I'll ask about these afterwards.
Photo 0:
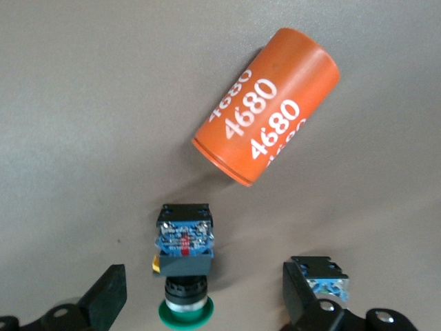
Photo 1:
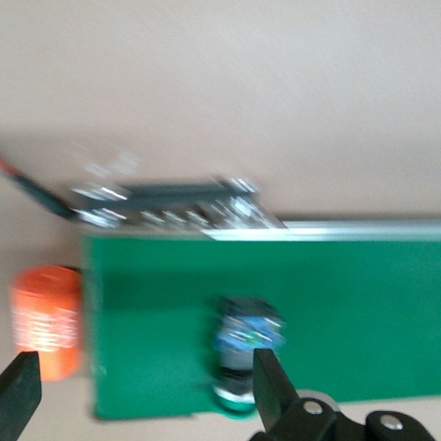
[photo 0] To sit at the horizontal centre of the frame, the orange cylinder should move left.
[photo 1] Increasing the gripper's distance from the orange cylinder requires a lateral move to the right.
